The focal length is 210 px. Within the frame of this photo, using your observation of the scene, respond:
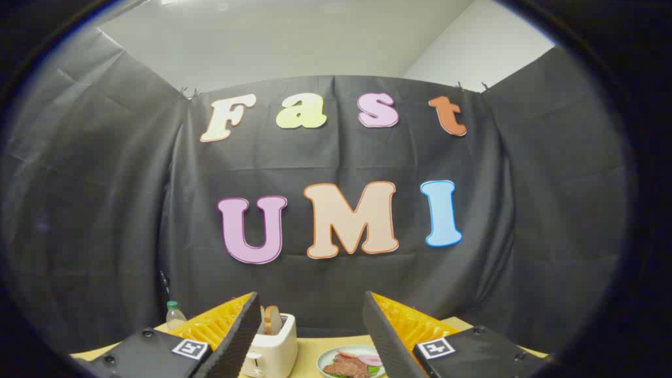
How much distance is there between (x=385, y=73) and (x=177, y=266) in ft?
8.915

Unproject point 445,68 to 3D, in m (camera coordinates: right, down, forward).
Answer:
(1.018, -1.291, 1.464)

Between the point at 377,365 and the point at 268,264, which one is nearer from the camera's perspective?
the point at 377,365

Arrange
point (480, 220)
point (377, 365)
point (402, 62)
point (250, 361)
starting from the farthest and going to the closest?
1. point (402, 62)
2. point (480, 220)
3. point (377, 365)
4. point (250, 361)

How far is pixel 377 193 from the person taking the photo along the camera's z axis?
82.4 cm

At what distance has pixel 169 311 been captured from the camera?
329mm

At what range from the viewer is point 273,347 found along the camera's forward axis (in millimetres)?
315

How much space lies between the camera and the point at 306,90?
99.4cm

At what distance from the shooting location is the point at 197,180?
2.754ft

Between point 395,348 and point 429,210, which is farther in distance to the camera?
point 429,210

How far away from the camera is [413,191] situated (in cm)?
83.6

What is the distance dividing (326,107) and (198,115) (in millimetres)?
706

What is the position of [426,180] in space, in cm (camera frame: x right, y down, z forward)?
(38.2, -5.0, 85.3)

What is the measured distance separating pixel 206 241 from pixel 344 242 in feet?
1.891

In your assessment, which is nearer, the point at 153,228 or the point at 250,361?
the point at 250,361

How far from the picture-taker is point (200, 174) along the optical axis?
85.1 cm

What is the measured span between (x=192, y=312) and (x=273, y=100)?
1246 millimetres

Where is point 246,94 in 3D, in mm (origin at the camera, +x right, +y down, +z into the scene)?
(-471, -607, 999)

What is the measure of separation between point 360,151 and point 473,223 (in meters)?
0.609

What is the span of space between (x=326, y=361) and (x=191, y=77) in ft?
8.813

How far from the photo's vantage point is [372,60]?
192.8 centimetres

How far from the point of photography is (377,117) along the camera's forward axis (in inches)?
37.23

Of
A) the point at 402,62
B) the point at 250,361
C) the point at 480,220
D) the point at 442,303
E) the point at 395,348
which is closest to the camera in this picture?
the point at 395,348
